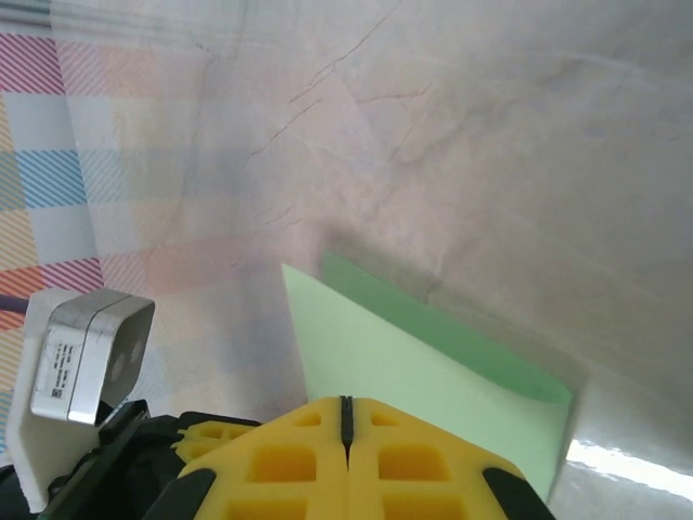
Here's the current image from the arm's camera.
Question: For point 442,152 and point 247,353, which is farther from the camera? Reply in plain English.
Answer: Of point 442,152 and point 247,353, the one farther from the camera is point 247,353.

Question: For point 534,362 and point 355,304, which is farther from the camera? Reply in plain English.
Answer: Of point 534,362 and point 355,304, the one farther from the camera is point 355,304.

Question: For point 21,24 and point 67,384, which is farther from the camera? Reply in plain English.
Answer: Of point 21,24 and point 67,384, the one farther from the camera is point 21,24.

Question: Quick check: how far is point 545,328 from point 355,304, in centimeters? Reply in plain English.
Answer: The Euclidean distance from point 545,328 to point 355,304 measures 7.0 cm.

